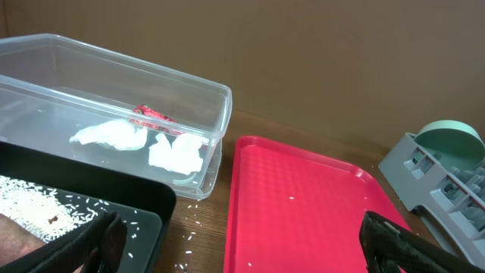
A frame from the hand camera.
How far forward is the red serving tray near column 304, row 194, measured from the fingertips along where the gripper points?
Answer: 25.7 cm
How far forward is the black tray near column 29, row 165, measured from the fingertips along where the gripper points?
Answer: 15.5 cm
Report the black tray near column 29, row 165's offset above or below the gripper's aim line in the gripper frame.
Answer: 7.4 cm down
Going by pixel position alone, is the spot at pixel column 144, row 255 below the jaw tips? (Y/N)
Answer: Y
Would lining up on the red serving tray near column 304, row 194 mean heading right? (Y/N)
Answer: Y
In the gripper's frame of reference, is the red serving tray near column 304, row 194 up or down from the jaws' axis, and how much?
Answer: 19.5 cm down
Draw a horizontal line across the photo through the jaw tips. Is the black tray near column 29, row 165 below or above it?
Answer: above
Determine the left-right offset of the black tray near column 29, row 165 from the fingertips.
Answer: 23.5 cm to the left
